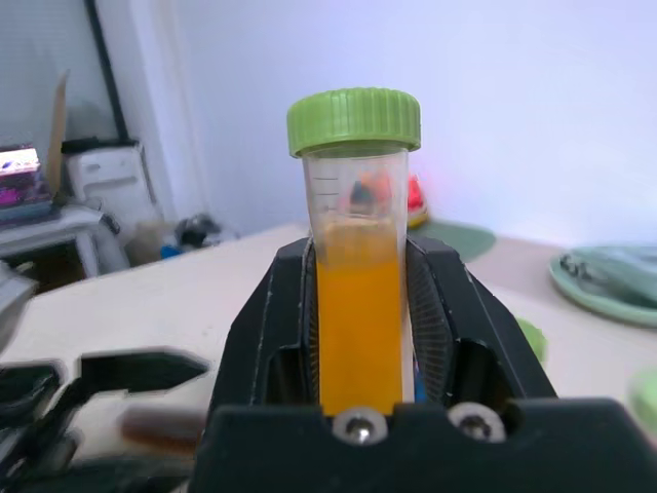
From the viewpoint of this photo, point (342,151) is 8.8 cm away.
The camera's distance to point (470,456) comes out to 5.1 cm.
distance from point (280,231) to point (342,151) is roughly 72.8 cm
Point (466,228) is at a depth of 70.7 cm.
Measured from the camera, point (123,426) is 29.4 cm away.
Point (280,231) has a depth from the camera of 81.0 cm.
In camera coordinates, point (323,433) has a depth of 5.5 cm.
Between point (470,456) and point (466,228), the distance is 69.7 cm.
